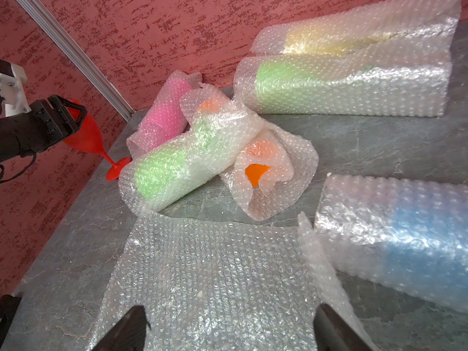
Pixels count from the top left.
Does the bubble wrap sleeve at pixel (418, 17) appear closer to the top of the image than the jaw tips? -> Yes
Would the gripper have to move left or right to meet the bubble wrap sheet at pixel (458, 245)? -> Right
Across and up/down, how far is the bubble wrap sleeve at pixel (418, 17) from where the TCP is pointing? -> 24.9 cm to the right, 14.6 cm up
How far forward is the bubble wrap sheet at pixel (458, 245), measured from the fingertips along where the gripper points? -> ~6.4 cm
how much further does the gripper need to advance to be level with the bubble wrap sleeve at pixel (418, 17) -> ~30.0 cm
